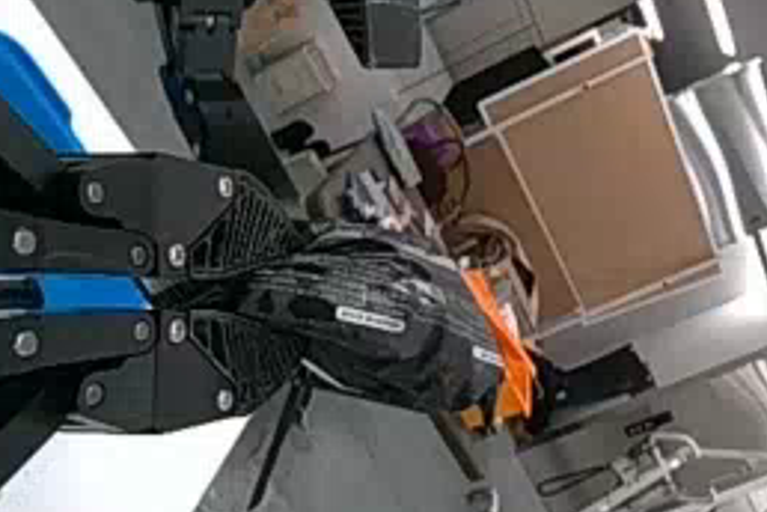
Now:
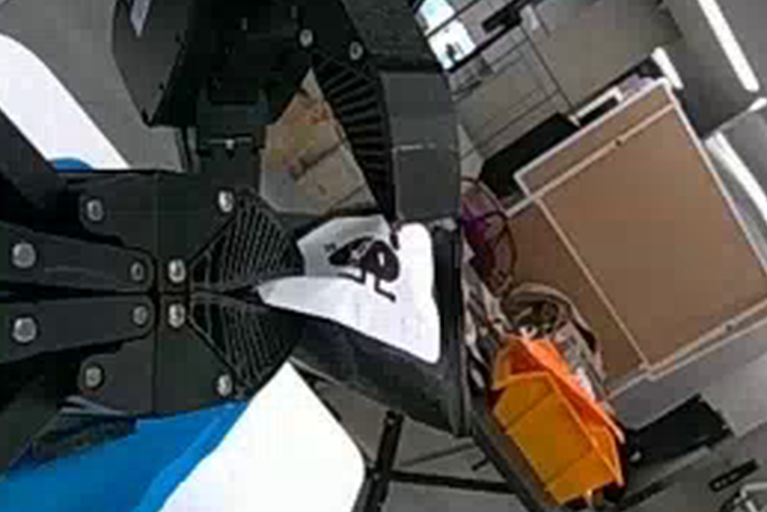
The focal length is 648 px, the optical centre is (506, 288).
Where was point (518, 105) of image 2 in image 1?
[495, 32]
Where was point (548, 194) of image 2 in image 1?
[509, 129]
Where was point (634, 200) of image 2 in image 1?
[593, 147]
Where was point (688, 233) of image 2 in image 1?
[640, 188]
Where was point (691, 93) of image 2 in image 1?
[669, 47]
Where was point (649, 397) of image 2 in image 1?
[580, 341]
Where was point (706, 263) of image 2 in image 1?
[653, 219]
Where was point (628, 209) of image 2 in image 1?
[586, 155]
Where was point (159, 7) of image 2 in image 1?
out of view
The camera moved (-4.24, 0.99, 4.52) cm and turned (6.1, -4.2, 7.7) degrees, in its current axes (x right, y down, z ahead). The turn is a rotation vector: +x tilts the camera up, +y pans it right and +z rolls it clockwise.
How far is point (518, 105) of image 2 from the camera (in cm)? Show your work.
Same point in image 1: (495, 32)
Lens distortion: small
Corrected for the turn = (495, 32) rotated by (-6.1, 4.2, -7.7) degrees = (513, 109)
Disparity in x = 513 - 518 = -5 px, too small to triangulate
Estimated depth ≈ 506.8 cm
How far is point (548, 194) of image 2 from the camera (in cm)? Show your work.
Same point in image 1: (509, 129)
Lens distortion: small
Corrected for the turn = (509, 129) rotated by (-6.1, 4.2, -7.7) degrees = (540, 198)
Disparity in x = 540 - 548 = -8 px, too small to triangulate
Estimated depth ≈ 348.5 cm
